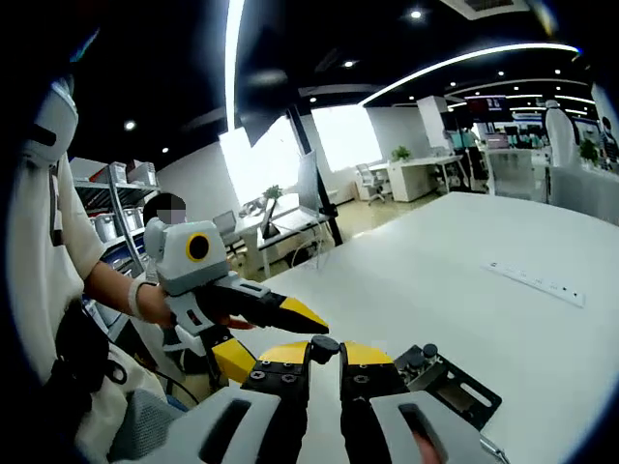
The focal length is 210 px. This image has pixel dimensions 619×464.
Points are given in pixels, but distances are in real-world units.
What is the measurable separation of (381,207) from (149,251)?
4.377 metres

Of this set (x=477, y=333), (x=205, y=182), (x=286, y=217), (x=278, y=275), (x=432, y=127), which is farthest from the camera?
(x=432, y=127)

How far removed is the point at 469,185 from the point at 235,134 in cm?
519.0

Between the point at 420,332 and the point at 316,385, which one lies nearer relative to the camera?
the point at 316,385

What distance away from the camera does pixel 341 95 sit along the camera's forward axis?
4.066 m

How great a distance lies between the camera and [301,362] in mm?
79

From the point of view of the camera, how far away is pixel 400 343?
0.937ft

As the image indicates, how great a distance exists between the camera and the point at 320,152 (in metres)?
4.582

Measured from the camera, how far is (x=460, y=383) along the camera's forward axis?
171 millimetres

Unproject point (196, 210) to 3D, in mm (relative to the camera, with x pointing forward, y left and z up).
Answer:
(3897, 2727, 756)

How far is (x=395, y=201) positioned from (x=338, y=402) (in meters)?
4.618

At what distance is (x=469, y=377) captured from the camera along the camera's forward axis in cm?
17.0

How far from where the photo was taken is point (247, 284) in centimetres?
20.4

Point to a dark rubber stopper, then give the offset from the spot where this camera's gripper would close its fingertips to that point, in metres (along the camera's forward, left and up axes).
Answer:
[325, 346], offset (-0.012, 0.001, 0.000)

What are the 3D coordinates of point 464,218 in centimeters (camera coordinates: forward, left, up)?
(61.3, -53.2, 9.3)

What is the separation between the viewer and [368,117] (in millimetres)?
4676

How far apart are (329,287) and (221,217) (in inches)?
140.94

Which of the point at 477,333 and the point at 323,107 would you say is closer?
the point at 477,333
